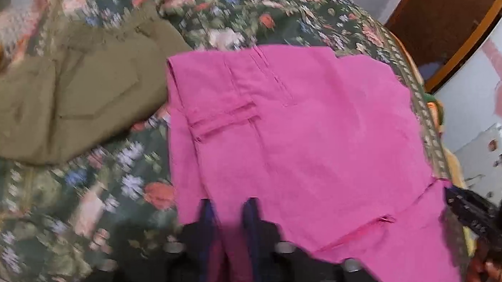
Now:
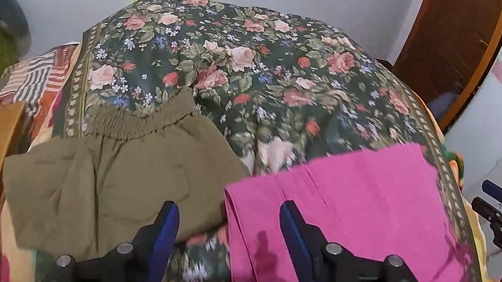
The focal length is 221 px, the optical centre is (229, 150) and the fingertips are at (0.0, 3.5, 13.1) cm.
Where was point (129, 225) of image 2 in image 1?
[81, 121]
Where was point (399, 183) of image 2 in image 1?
[367, 90]
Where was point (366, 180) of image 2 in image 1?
[326, 77]
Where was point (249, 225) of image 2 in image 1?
[189, 94]
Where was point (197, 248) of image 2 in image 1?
[138, 132]
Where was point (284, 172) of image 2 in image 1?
[231, 51]
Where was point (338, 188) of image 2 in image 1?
[290, 70]
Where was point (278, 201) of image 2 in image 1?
[224, 75]
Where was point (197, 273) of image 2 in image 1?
[132, 152]
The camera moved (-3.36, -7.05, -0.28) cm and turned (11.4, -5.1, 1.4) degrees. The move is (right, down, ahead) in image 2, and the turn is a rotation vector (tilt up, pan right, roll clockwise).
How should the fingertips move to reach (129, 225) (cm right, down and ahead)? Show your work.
In image 1: (81, 121)
Lens distortion: too large to triangulate
Depth ≈ 22.5 cm
Right of the camera ≈ -11.5 cm
Down from the camera ≈ 8.7 cm
From the fingertips = (right, down, depth) − fingertips = (-11.5, 8.7, 22.5) − (0.0, 3.5, 13.1) = (-11.5, 5.2, 9.4) cm
Between the fingers? no
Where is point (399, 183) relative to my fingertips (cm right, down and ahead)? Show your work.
In image 1: (367, 90)
Lens distortion: too large to triangulate
Depth ≈ 20.8 cm
Right of the camera ≈ 20.7 cm
Down from the camera ≈ 4.1 cm
From the fingertips = (right, down, depth) − fingertips = (20.7, 4.1, 20.8) − (0.0, 3.5, 13.1) = (20.7, 0.6, 7.7) cm
Between the fingers? no
